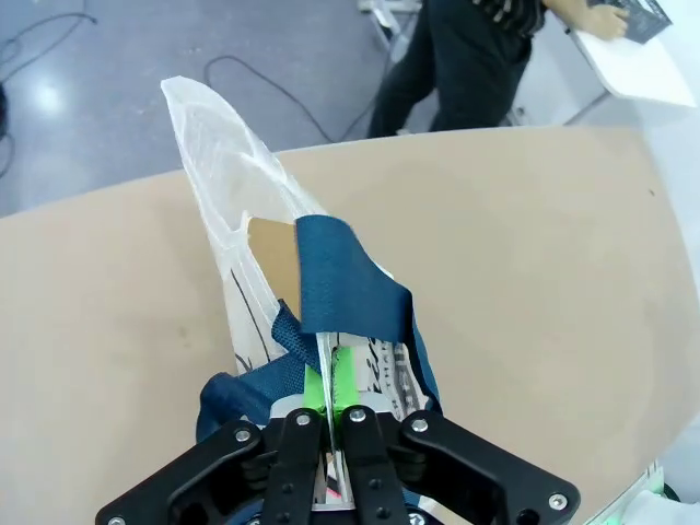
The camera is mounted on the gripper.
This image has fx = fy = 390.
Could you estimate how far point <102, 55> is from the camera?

about 1.283 m

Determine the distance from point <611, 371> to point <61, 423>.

about 0.686 m

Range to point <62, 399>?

about 0.313 m

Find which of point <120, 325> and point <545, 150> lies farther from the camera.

point <545, 150>

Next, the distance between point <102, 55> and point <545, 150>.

about 1.795 m

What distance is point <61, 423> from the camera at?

about 0.307 m

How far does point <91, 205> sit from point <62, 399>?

about 0.209 m

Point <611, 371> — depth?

about 0.474 m

